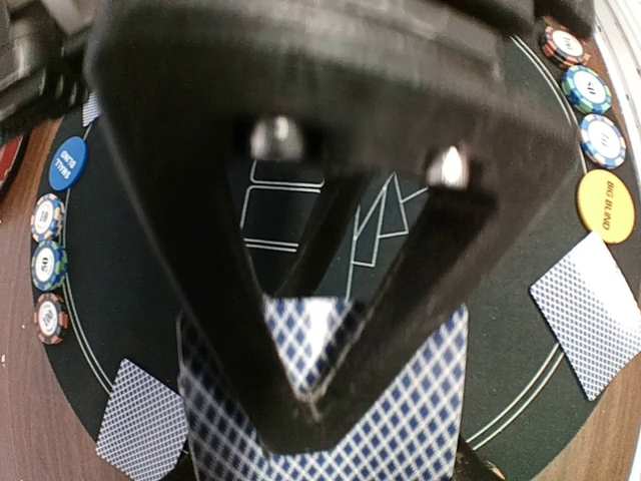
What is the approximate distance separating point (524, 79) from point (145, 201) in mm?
247

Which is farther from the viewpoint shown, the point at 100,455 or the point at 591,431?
the point at 100,455

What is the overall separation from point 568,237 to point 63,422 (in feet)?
1.26

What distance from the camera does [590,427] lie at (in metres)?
0.15

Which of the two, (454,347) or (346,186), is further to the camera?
(346,186)

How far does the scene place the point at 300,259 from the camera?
109mm

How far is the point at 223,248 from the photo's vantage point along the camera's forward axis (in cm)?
3.8

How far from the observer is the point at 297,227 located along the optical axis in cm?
18.7

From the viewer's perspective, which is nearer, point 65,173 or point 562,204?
point 562,204

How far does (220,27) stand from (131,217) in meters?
0.22

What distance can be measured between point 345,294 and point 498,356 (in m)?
0.09

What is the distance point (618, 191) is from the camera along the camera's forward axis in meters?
0.16

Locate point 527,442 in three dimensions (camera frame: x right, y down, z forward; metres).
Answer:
(0.114, 0.110, 0.150)

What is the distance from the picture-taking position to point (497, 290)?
0.17 meters

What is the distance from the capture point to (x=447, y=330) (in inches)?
2.40

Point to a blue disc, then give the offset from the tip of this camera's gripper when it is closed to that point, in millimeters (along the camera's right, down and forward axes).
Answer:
(67,164), offset (-221, -125, 125)

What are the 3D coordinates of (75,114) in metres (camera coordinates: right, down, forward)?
(-0.235, -0.126, 0.233)

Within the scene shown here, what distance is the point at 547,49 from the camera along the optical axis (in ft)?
0.61
